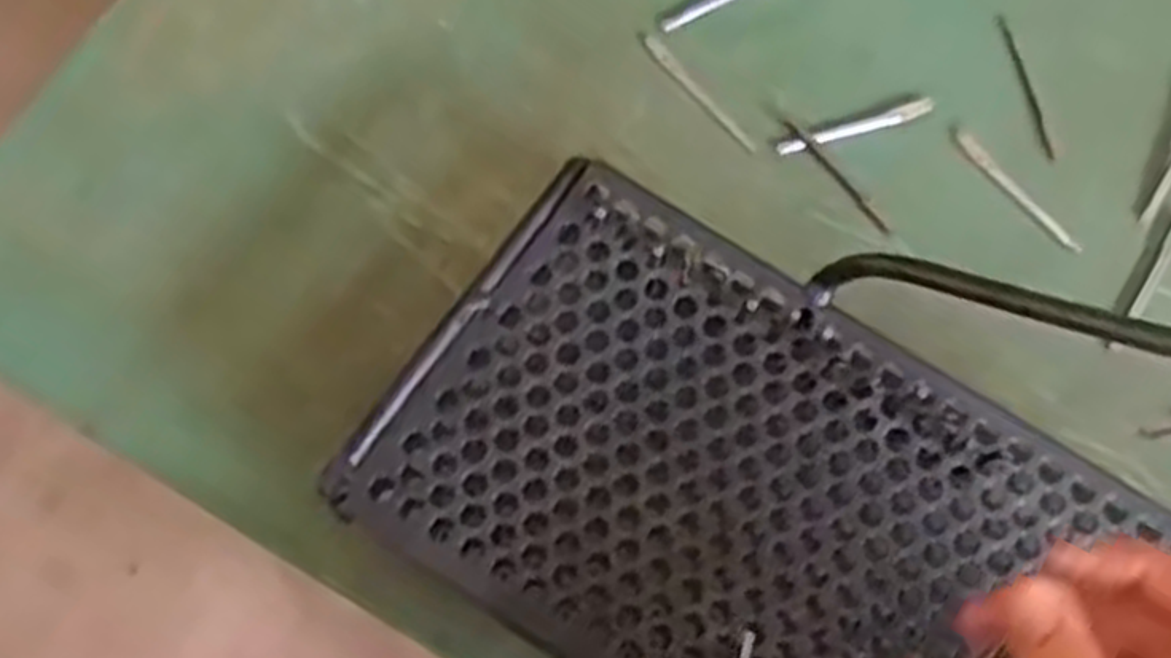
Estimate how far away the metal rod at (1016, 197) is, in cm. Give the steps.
Edge pixels: (951, 128), (1071, 252)
Physical span ≈ 6.9 cm
Span in the image = √((1071 - 951)² + (252 - 128)²) = 173 px
Focal length ≈ 1210 px
Depth = focal length × physical span / span in the image = 1210 × 6.9 / 173 = 48.3 cm
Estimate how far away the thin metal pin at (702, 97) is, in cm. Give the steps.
Edge pixels: (644, 32), (748, 152)
Physical span ≈ 6.5 cm
Span in the image = √((748 - 644)² + (152 - 32)²) = 159 px
Depth = focal length × physical span / span in the image = 1210 × 6.5 / 159 = 49.5 cm
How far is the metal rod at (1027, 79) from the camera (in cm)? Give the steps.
Edge pixels: (1001, 14), (1054, 162)
Physical span ≈ 6.5 cm
Span in the image = √((1054 - 1001)² + (162 - 14)²) = 157 px
Depth = focal length × physical span / span in the image = 1210 × 6.5 / 157 = 50.1 cm
